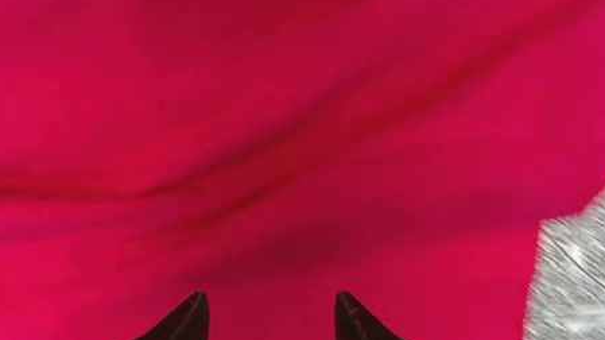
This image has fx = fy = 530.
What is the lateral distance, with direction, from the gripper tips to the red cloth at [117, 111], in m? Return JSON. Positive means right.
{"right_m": -0.048}
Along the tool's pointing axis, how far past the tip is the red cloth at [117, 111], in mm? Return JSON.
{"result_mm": 54}
